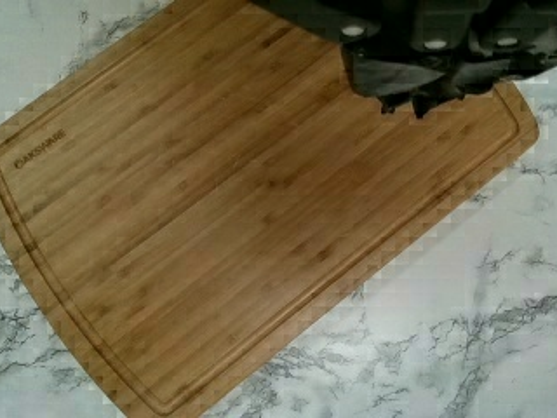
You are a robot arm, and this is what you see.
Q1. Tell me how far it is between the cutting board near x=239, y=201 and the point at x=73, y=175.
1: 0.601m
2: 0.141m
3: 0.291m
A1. 2

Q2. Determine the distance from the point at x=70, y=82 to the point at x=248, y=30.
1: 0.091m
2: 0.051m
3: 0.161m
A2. 3

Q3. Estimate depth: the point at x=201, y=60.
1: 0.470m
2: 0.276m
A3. 1

